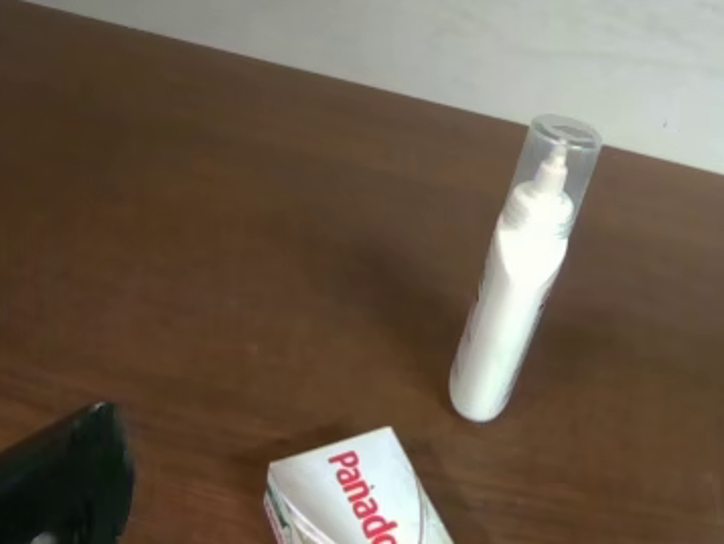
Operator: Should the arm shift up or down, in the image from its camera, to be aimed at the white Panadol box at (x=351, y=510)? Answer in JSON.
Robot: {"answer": "down"}
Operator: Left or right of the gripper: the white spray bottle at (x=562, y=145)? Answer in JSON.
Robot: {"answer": "right"}
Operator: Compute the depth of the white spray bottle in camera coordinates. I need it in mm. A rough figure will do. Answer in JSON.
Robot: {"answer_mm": 256}
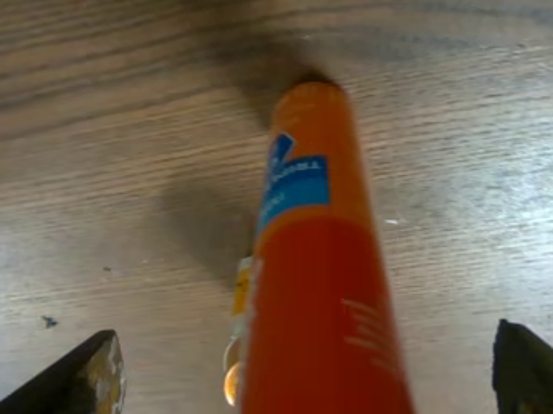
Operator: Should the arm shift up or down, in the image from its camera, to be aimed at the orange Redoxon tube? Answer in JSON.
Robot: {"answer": "up"}
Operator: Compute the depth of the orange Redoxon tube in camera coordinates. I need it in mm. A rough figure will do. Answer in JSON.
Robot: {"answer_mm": 92}
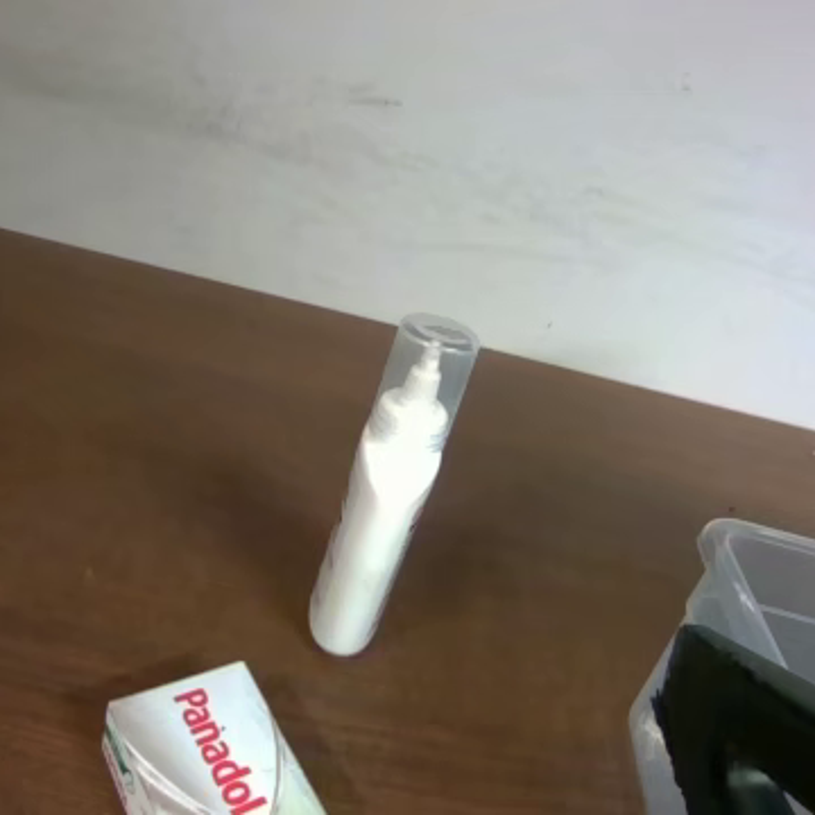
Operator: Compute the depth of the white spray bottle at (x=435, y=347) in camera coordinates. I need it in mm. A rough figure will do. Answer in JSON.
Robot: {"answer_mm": 256}
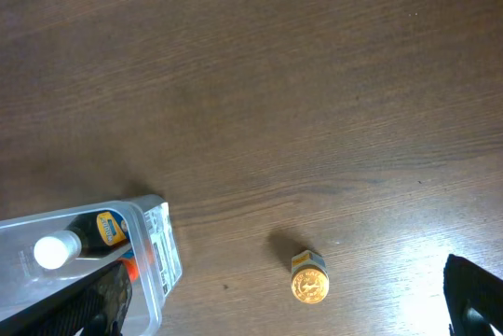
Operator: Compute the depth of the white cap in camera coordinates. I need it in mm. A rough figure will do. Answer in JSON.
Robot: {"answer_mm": 257}
